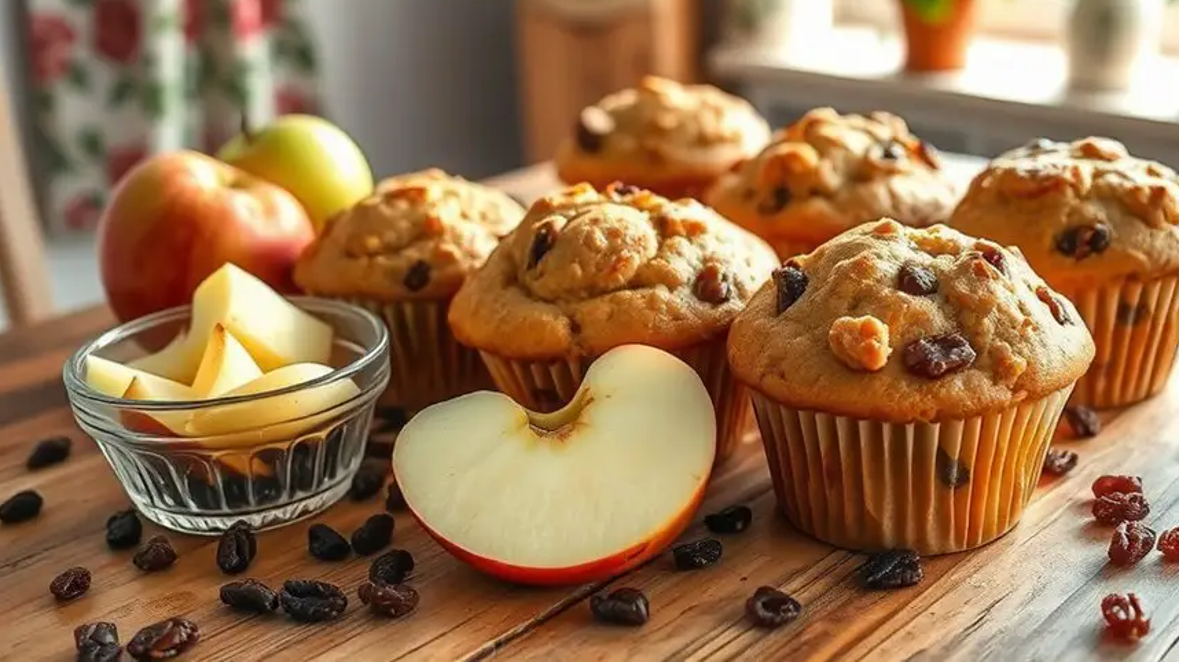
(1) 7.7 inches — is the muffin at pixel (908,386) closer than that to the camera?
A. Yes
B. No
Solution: B
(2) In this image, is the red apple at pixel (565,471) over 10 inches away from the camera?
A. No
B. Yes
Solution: B
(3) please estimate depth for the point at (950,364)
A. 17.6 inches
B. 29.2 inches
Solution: A
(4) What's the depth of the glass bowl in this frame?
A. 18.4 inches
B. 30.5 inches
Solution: A
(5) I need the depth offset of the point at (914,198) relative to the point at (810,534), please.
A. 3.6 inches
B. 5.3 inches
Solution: A
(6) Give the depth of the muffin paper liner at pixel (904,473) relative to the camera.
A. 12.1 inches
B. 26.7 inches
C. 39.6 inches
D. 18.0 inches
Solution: D
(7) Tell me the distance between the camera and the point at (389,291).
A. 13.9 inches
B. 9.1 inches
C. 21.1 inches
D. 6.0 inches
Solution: C
